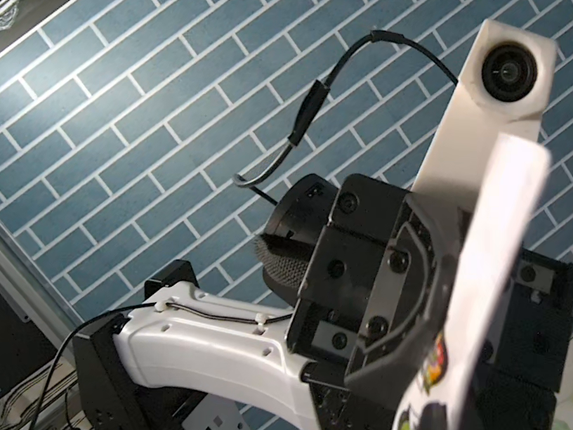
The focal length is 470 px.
Estimate the camera's range to the spot at pixel (39,86).
80.6 centimeters.
What's the distance from my viewpoint to the spot at pixel (319,146)?
74.3 centimeters.
What distance is the spot at pixel (203,8) from the camera at?
73.8 centimeters.
Am I right that the spot at pixel (543,12) is closer to the camera than the spot at pixel (185,126), or not? Yes or no?
Yes.
